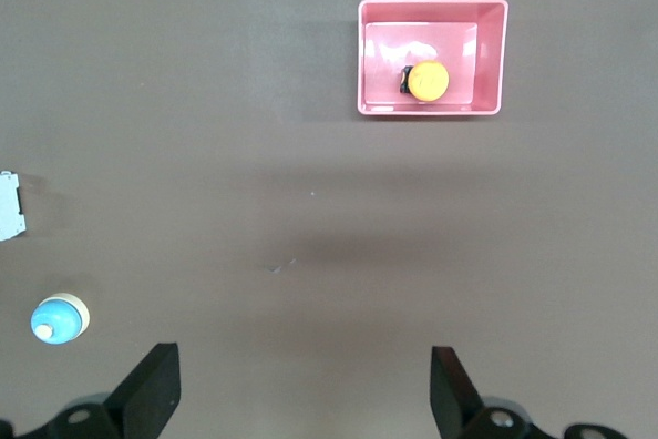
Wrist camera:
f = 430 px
Prompt: Measure the sideways offset of the pink box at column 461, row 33 from the jaws.
Response: 15.4 cm to the right, roughly.

Prompt: How far does the yellow button sit from the gripper fingertips?
Response: 32.3 cm away.

Prompt: Camera-to-pink box range?
Response: It's 48.1 cm away.

Prompt: In the gripper's own coordinates, how far up or down is the pink box from its approach axis?
Response: Shift 21.0 cm up to line up.

